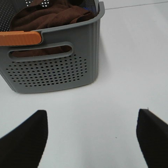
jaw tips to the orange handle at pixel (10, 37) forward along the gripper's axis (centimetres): 19.4
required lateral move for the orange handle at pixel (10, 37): left
